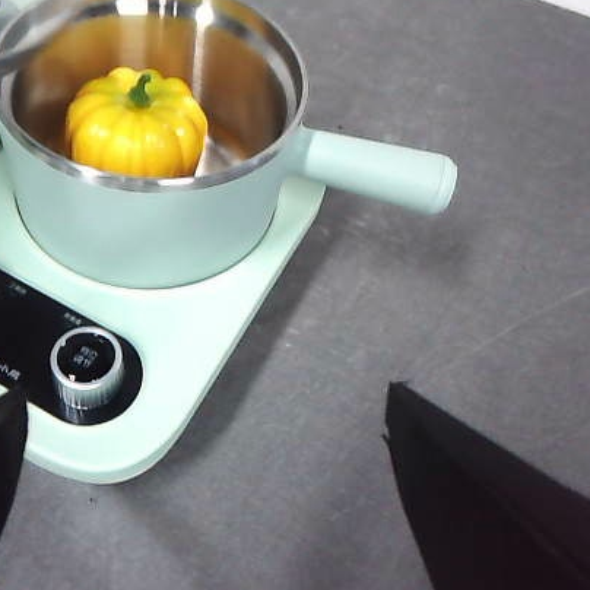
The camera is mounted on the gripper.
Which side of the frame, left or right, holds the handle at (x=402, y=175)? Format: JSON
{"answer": "right"}

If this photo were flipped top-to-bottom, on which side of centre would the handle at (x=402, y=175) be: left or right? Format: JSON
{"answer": "right"}

